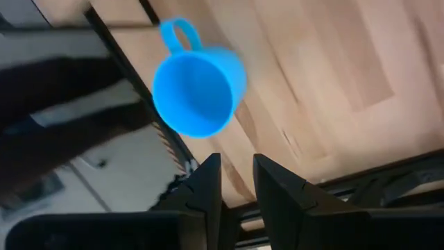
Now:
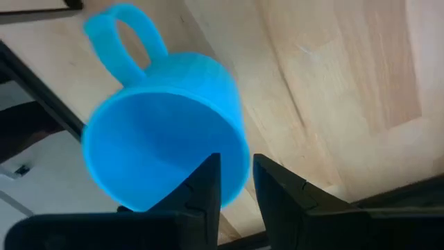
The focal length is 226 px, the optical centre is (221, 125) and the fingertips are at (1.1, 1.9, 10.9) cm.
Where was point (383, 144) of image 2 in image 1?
[366, 121]
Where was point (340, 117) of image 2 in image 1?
[326, 97]
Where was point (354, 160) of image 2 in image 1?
[343, 135]
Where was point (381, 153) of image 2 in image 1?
[366, 129]
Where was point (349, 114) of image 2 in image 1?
[332, 95]
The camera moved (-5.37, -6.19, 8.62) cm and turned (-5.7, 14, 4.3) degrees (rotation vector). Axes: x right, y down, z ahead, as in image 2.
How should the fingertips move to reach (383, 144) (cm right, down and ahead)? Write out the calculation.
In image 1: (366, 121)
Lens distortion: small
With the camera's turn undone = (366, 121) rotated by (5.7, -14, -4.3) degrees = (297, 92)
Shift in x = 297 − 383 = -86 px
Pixels from centre = 297 − 221 = 76 px
Depth = (focal length × move right − pixels from centre × move ahead) / shift = (226 × (-5.37) − 76 × 8.62) / (-86) = (-1213.62 − 655.12) / (-86) = -1868.74 / (-86) = 21.7 cm
Right of the camera ≈ 15.9 cm
Down from the camera ≈ 1.8 cm
From the fingertips = (right, down, depth) − fingertips = (15.9, 1.8, 21.7) − (1.1, 1.9, 10.9) = (14.8, -0.1, 10.8) cm
Between the fingers? no
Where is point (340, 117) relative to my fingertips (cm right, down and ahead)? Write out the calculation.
In image 1: (326, 97)
Lens distortion: small
With the camera's turn undone = (326, 97) rotated by (5.7, -14, -4.3) degrees = (263, 71)
Shift in x = 263 − 340 = -77 px
Pixels from centre = 263 − 221 = 42 px
Depth = (focal length × move right − pixels from centre × move ahead) / shift = (226 × (-5.37) − 42 × 8.62) / (-77) = (-1213.62 − 362.04) / (-77) = -1575.66 / (-77) = 20.5 cm
Right of the camera ≈ 11.0 cm
Down from the camera ≈ -0.8 cm
From the fingertips = (right, down, depth) − fingertips = (11.0, -0.8, 20.5) − (1.1, 1.9, 10.9) = (9.9, -2.7, 9.6) cm
Between the fingers? no
